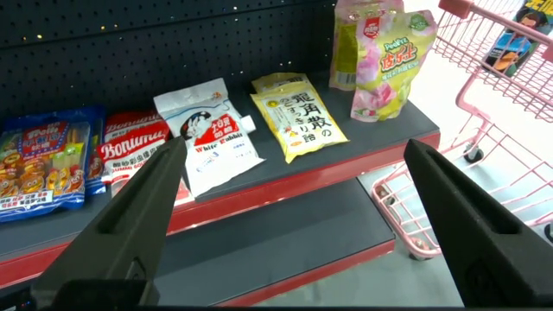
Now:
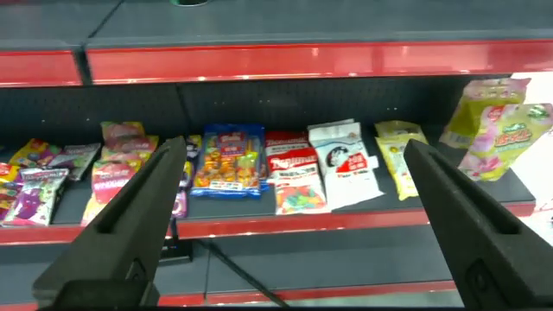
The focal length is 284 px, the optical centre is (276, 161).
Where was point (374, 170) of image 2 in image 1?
[250, 134]
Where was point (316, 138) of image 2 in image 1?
[167, 108]
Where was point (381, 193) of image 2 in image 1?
[260, 160]
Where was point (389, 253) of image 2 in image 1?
[312, 231]
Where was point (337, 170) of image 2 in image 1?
[196, 142]
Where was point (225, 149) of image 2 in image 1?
[31, 149]
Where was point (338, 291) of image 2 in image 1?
[261, 293]
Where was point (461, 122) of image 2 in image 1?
[344, 55]
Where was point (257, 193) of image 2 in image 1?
[79, 199]
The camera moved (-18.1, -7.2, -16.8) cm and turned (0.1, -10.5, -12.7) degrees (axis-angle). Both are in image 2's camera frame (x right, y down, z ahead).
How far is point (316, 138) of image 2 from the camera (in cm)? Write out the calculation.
In image 1: (167, 108)
Lens distortion: small
Without the rotation = (167, 108) rotated by (-0.1, 10.5, 12.7) degrees = (236, 95)
Parallax in x = 236 − 316 = -80 px
Pixels from centre = 236 − 276 = -40 px
Depth = (focal length × move right − pixels from centre × move ahead) ÷ parallax = (284 × (-18.1) − (-40) × (-16.8)) ÷ (-80) = (-5140.4 − 672) ÷ (-80) = -5812.4 ÷ (-80) = 72.7 cm
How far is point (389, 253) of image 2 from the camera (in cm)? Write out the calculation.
In image 1: (312, 231)
Lens distortion: small
Without the rotation = (312, 231) rotated by (-0.1, 10.5, 12.7) degrees = (349, 246)
Parallax in x = 349 − 389 = -40 px
Pixels from centre = 349 − 276 = 73 px
Depth = (focal length × move right − pixels from centre × move ahead) ÷ parallax = (284 × (-18.1) − 73 × (-16.8)) ÷ (-40) = (-5140.4 − (-1226.4)) ÷ (-40) = -3914 ÷ (-40) = 97.8 cm
